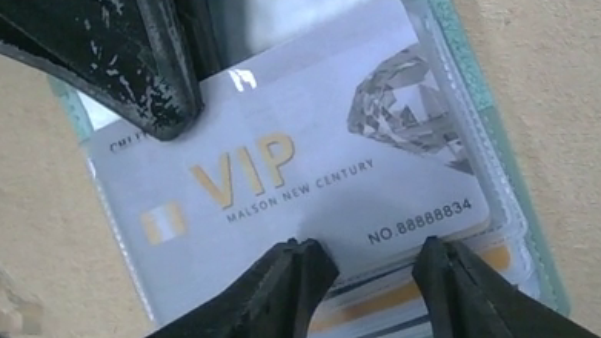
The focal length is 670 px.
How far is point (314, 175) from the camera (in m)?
0.16
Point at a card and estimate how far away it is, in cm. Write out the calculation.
Location: (322, 154)
Opposite edges: (125, 250), (449, 105)
Apparent size = √((449 − 125)² + (250 − 105)²) = 355 px
Real size ≈ 9.0 cm
Distance from the camera = focal length × real size ÷ apparent size = 670 × 9.0 ÷ 355 = 17.0 cm
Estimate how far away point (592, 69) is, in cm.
15.9
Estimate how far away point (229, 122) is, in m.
0.16
